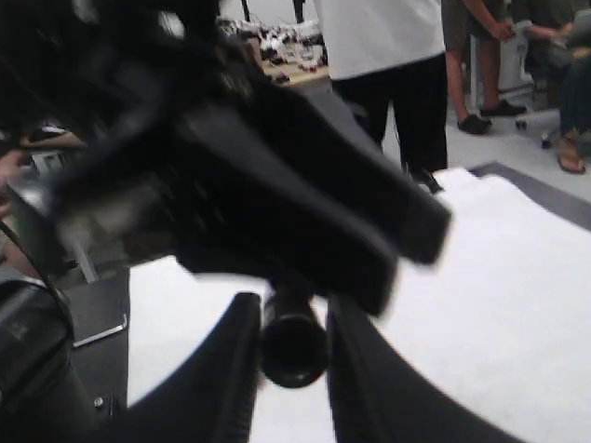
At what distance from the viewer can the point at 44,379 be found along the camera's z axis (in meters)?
0.375

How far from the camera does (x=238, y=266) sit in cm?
16.0

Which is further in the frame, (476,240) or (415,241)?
(476,240)

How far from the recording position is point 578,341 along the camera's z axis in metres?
0.450

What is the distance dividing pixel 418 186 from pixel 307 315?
0.254 feet

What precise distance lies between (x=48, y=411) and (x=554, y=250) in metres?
0.571

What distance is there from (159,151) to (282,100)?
2.26 inches

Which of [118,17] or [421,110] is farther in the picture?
[421,110]

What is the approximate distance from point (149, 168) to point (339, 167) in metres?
0.071

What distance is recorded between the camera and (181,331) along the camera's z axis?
1.872ft

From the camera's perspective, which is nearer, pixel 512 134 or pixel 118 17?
pixel 118 17

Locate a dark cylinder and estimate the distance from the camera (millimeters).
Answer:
(292, 350), 109 millimeters

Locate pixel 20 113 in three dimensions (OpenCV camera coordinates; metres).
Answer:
(-0.126, -0.050, 0.210)

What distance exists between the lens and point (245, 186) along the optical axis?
5.76 inches

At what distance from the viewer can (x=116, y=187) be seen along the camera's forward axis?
151 mm

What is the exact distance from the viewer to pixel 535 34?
8.372 feet

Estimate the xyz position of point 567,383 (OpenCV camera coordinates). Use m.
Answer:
(0.240, 0.143, 0.412)

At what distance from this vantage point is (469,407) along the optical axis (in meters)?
0.410
